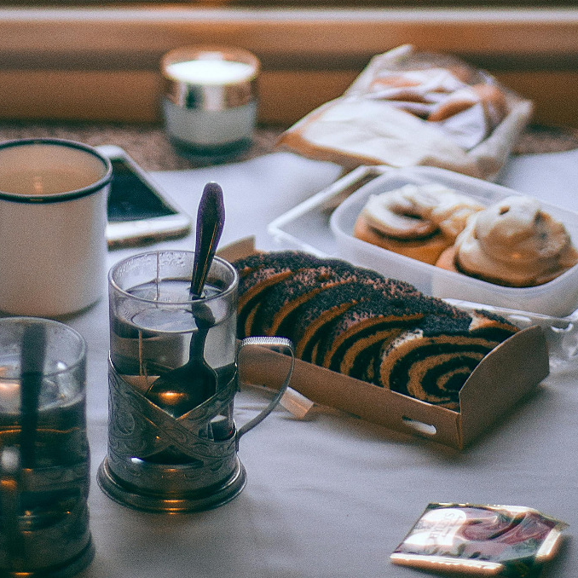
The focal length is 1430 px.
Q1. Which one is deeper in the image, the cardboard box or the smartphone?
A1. The smartphone

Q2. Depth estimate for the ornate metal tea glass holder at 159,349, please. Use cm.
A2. 63.0 centimeters

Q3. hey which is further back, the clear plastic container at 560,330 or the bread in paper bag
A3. The bread in paper bag

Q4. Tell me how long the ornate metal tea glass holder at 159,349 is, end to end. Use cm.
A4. 11.7 centimeters

